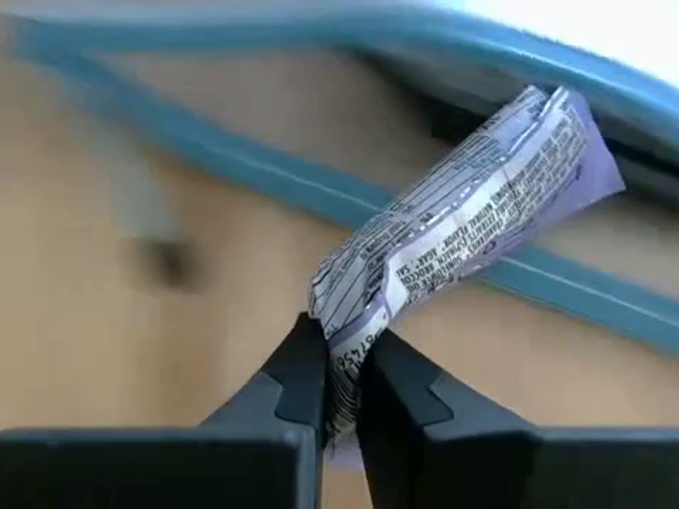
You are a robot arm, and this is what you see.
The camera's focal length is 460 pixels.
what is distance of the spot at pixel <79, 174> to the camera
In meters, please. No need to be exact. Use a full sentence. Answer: In this image, the depth of the spot at pixel <79, 174> is roughly 0.15 meters.
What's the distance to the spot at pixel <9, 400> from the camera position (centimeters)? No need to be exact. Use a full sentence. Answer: The spot at pixel <9, 400> lies at roughly 13 centimeters from the camera.
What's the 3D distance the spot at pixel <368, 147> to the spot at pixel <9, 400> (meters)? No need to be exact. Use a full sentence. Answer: The vector from the spot at pixel <368, 147> to the spot at pixel <9, 400> has a length of 0.14 meters.
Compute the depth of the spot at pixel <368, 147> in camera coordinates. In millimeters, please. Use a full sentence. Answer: The depth of the spot at pixel <368, 147> is 153 millimeters.
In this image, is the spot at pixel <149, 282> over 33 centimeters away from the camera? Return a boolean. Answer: false
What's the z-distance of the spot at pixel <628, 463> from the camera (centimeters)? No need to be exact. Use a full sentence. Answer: From where the picture was taken, the spot at pixel <628, 463> is about 4 centimeters away.
